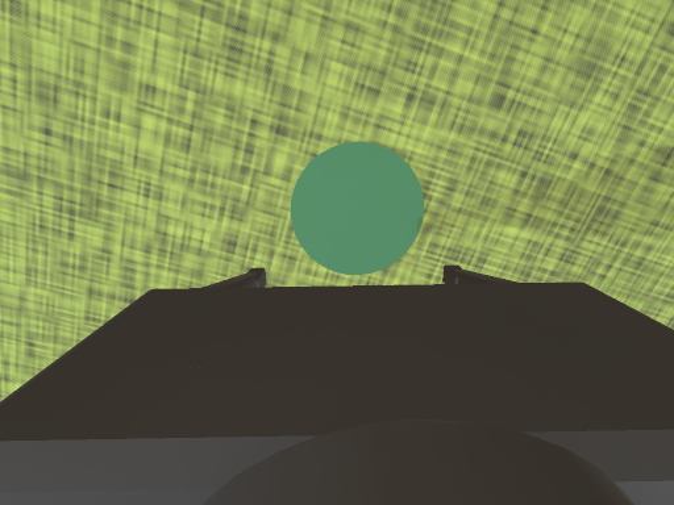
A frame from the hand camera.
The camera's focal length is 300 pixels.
Input: Checking: how far is the coaster located at (357, 208) from my camera right now?
Output: 222mm
Input: How far off is the spot at pixel (233, 314) from the spot at pixel (26, 224)?
Output: 253mm
Input: How far is the spot at pixel (253, 171) away from the coaster located at (357, 208)?
Output: 80mm
Input: Measure how far the spot at pixel (36, 162) and the spot at pixel (274, 153) are from each other.
Output: 168mm
Input: Depth estimate for the spot at pixel (228, 95), please.
Output: 202mm
